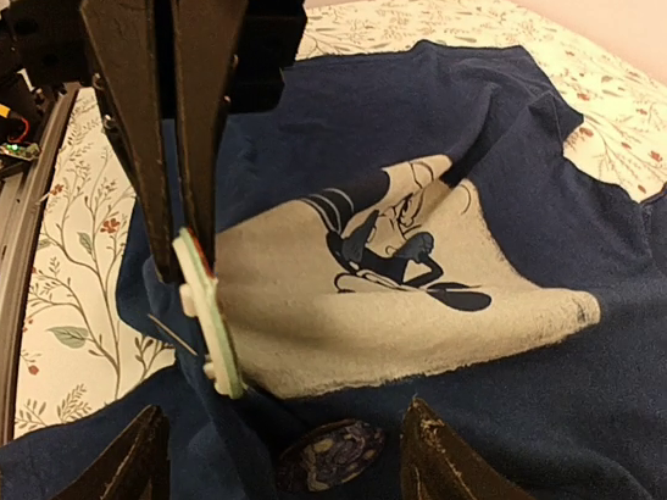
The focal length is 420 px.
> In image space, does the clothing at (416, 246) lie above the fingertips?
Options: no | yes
yes
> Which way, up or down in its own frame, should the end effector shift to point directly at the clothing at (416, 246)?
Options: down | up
down
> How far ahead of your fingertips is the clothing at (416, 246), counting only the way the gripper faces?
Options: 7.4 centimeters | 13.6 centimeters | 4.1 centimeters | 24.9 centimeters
13.6 centimeters
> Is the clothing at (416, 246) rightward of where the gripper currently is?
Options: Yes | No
Yes
